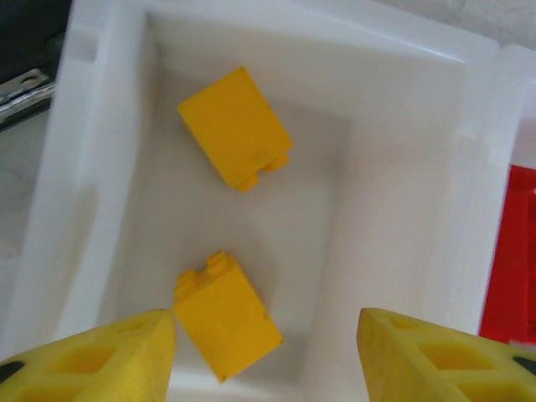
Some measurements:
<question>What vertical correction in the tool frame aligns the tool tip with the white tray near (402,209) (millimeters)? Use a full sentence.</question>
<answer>In the gripper's frame, the white tray sits relative to its pointing line, up or down, at 19mm up.</answer>
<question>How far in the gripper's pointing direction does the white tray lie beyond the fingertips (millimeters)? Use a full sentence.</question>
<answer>The approach-axis offset between the TCP and the white tray is 36mm.</answer>
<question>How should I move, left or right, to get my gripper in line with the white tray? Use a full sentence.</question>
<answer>The lateral correction needed for the white tray is to the right.</answer>
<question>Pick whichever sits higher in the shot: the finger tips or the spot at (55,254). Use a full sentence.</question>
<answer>The spot at (55,254) is higher in the shot.</answer>
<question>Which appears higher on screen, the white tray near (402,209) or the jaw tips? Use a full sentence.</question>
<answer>In the 2D image, the white tray near (402,209) appears higher than the jaw tips.</answer>
